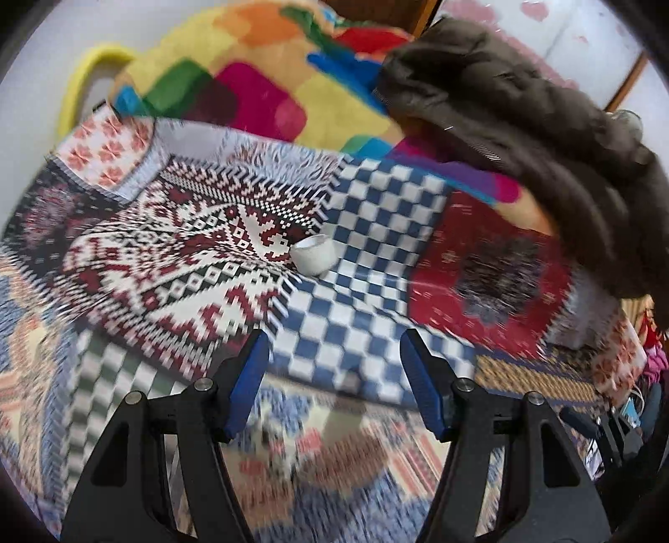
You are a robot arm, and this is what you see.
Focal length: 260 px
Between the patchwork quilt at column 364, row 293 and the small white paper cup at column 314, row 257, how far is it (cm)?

5.2 cm

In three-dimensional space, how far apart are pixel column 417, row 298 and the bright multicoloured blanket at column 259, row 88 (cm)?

28.5 cm

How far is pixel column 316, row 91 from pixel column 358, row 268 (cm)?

21.4 cm

